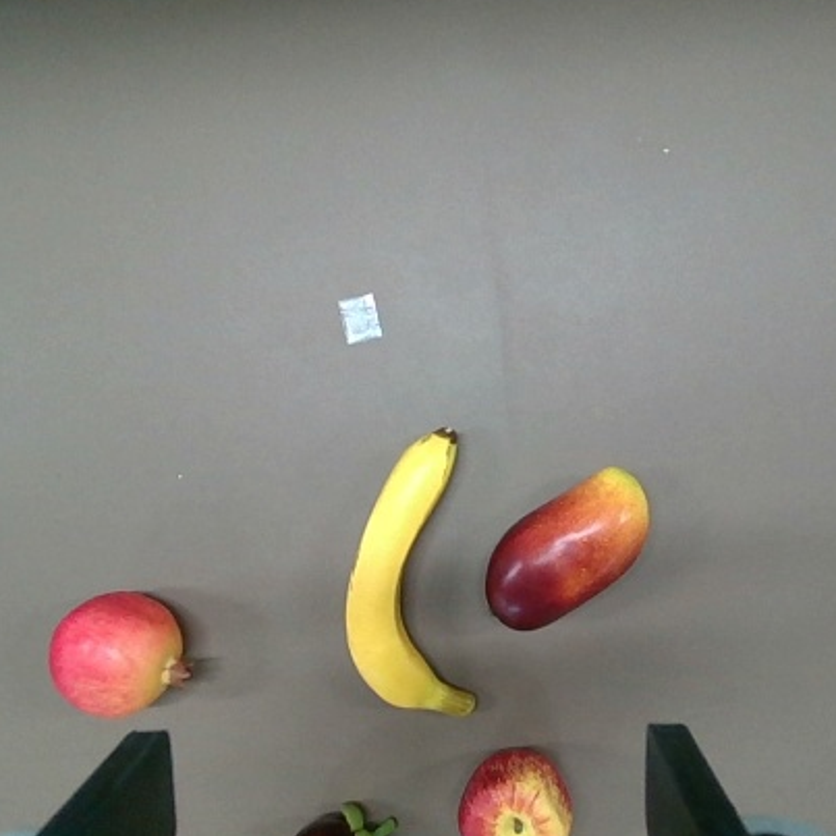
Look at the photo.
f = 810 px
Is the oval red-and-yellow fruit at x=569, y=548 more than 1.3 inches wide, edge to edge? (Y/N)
Y.
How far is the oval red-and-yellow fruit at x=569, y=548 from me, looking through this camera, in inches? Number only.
19.0
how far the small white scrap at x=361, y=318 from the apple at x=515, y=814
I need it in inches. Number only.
12.9
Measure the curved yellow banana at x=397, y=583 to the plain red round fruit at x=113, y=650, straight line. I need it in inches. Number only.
7.0
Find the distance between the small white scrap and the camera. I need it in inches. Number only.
21.1
